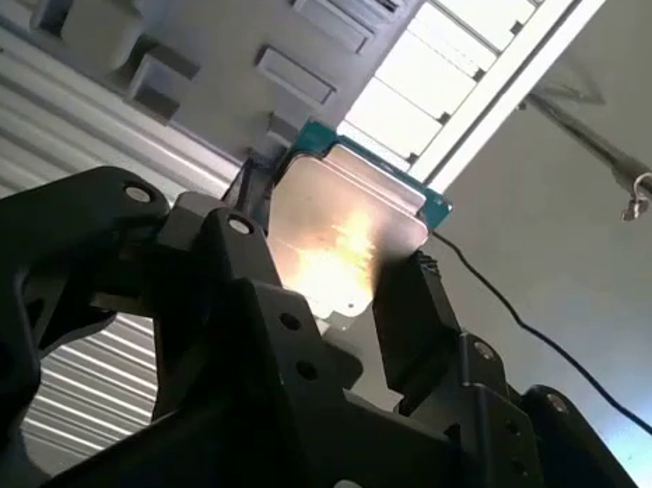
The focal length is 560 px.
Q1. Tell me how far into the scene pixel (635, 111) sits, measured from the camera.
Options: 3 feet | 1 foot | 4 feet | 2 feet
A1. 4 feet

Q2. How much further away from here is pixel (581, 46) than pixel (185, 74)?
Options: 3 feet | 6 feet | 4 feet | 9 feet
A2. 3 feet

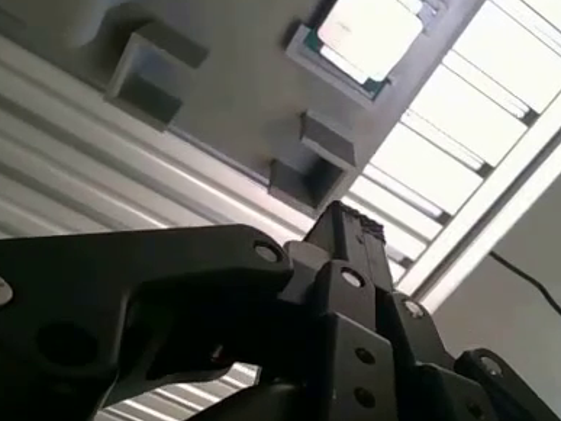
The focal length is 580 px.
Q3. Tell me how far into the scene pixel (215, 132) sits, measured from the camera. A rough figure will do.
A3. 1 foot

